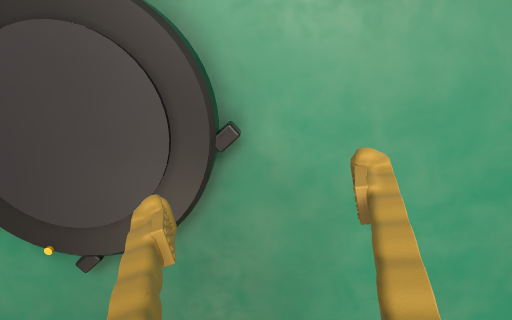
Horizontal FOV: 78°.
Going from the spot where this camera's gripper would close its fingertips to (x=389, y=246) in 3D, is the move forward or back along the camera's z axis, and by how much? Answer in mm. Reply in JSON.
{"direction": "back", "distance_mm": 81}

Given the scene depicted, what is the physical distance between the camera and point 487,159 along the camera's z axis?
12.39 inches

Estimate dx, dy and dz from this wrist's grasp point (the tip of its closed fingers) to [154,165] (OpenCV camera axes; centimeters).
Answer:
(-9.2, -1.3, 10.9)

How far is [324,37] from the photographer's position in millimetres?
283

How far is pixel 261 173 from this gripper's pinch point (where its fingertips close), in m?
0.15

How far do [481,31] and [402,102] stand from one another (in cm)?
8.7

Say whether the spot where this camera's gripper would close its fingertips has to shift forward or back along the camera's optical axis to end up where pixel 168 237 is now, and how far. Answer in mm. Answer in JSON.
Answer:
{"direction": "back", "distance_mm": 32}

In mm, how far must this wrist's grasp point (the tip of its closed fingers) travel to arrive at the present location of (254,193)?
156

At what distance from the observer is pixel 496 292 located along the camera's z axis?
1.185 feet

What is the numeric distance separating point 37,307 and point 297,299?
0.30 m

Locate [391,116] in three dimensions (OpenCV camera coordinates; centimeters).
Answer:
(12.9, -4.1, 30.3)

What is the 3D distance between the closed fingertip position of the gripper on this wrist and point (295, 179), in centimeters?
15.5

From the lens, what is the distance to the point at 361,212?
0.13 m

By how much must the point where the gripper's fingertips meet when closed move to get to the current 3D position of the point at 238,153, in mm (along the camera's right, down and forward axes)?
(-20, -24, 143)

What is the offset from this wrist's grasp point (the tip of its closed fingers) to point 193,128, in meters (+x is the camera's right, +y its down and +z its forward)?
(-0.057, -0.045, 0.105)

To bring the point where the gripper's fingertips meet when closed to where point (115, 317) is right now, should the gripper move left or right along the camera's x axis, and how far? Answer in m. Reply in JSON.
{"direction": "left", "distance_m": 0.043}

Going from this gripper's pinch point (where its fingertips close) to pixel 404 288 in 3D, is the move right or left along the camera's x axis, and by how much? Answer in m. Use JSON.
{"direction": "right", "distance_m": 0.033}

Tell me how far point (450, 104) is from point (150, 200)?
28.3 cm

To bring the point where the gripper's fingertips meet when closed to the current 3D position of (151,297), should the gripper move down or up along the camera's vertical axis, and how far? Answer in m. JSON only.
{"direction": "down", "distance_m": 0.026}

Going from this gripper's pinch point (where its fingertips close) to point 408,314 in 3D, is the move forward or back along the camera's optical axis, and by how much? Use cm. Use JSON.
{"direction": "back", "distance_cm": 10.3}
